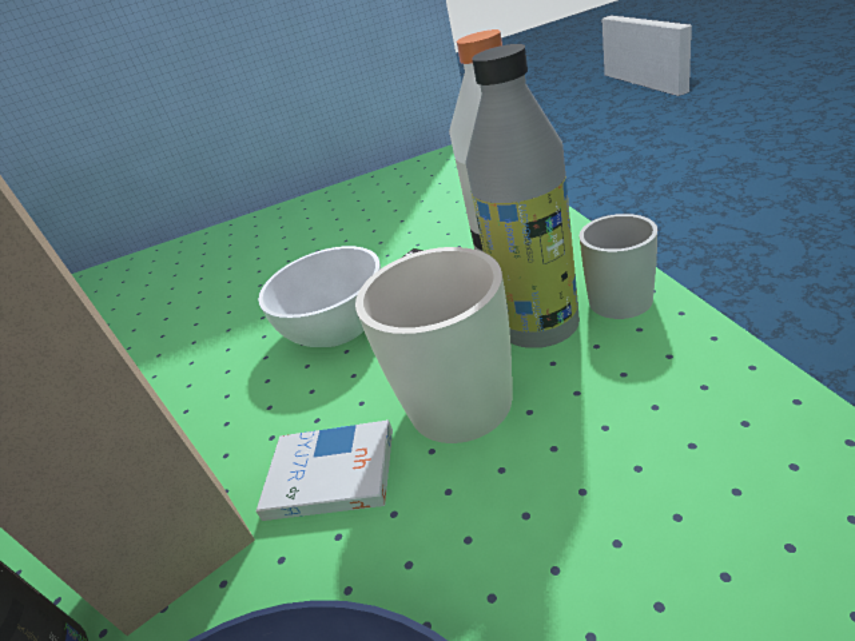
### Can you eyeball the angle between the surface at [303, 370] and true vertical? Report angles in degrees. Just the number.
90

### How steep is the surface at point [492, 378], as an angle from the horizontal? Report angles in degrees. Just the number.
85

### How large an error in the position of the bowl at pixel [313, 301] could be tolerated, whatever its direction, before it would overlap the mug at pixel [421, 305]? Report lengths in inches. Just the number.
2.0

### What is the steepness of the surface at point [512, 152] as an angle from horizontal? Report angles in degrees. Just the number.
66

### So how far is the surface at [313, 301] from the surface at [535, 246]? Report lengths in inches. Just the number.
9.2

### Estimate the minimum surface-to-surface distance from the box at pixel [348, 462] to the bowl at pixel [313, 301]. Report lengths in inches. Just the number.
3.4

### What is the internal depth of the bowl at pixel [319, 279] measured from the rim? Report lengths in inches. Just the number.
1.8

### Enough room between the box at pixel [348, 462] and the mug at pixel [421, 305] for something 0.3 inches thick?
Yes.

